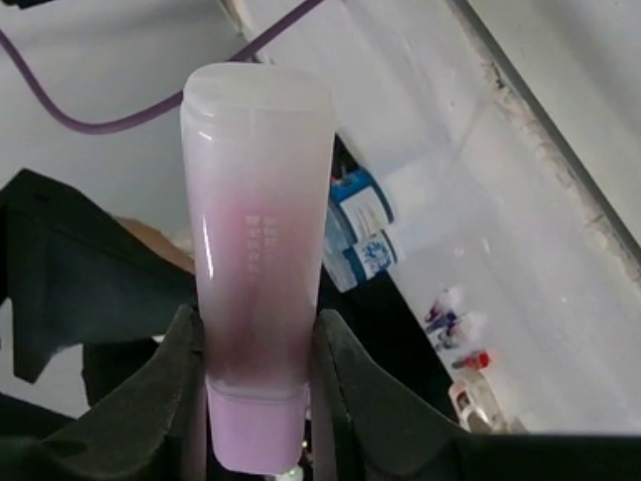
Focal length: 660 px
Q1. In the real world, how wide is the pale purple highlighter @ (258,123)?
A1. Close to 2.2 centimetres.

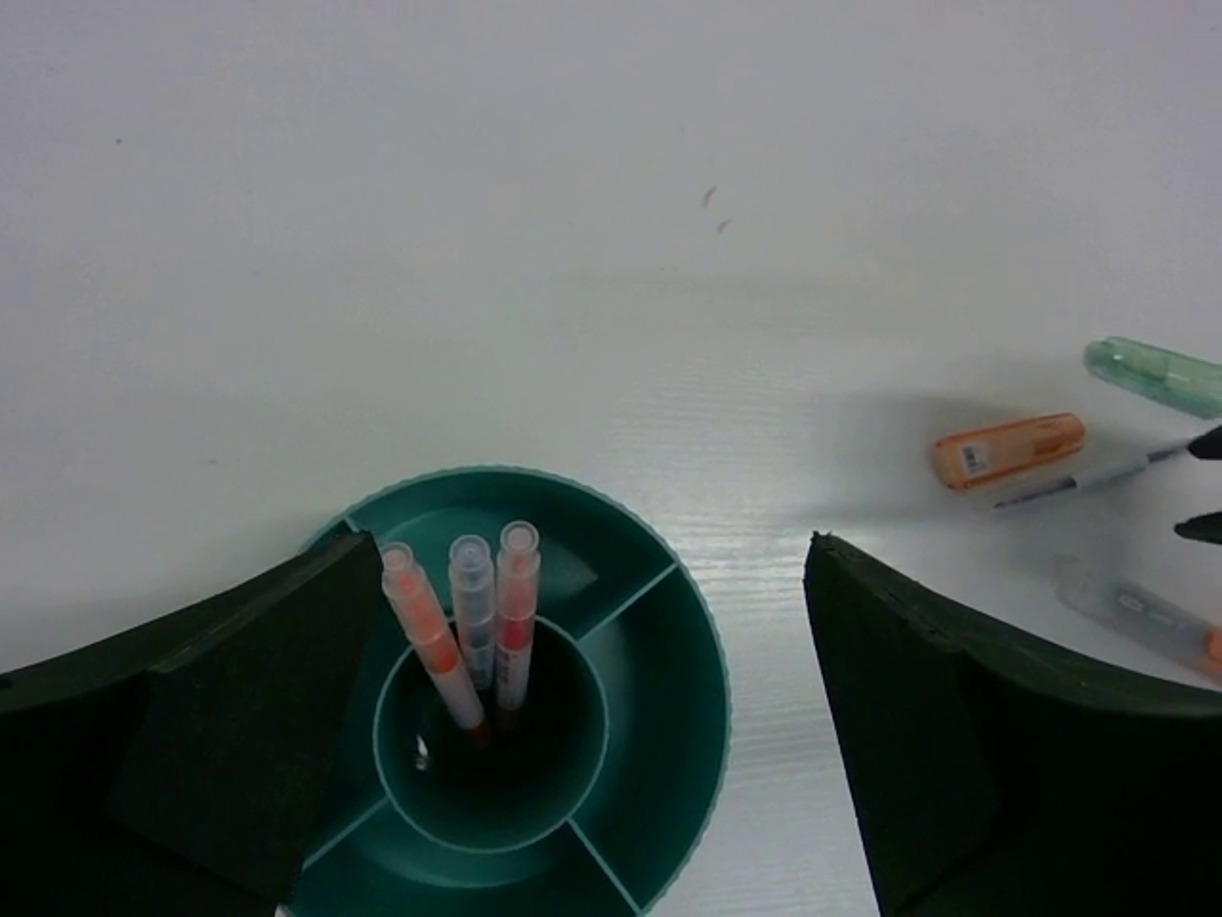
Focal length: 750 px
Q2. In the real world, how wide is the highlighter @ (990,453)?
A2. Close to 2.4 centimetres.

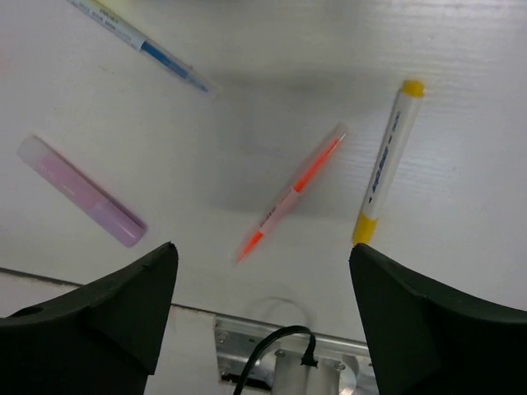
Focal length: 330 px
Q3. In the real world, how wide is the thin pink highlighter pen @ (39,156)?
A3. Close to 2.2 centimetres.

